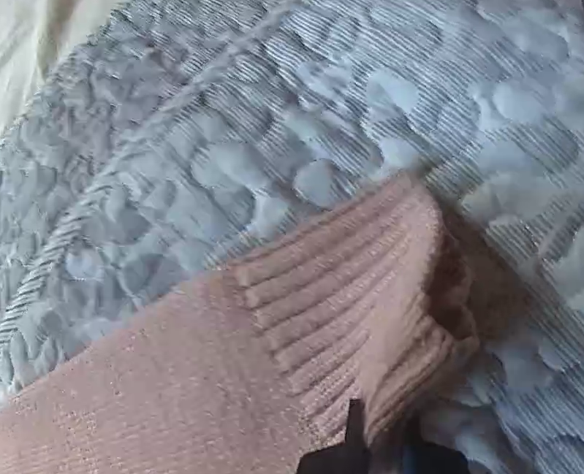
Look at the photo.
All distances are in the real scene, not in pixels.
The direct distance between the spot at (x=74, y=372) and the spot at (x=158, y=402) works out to 5 centimeters.
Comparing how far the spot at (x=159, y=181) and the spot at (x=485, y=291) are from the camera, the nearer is the spot at (x=485, y=291).
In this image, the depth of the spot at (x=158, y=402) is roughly 15 centimeters.
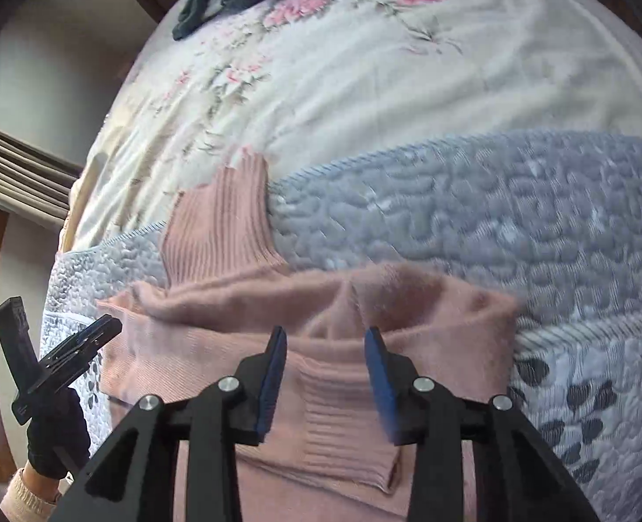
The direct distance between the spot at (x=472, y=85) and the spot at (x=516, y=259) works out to 18 centimeters.
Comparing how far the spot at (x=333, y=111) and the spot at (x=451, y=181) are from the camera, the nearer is the spot at (x=451, y=181).
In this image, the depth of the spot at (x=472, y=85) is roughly 19 centimeters.
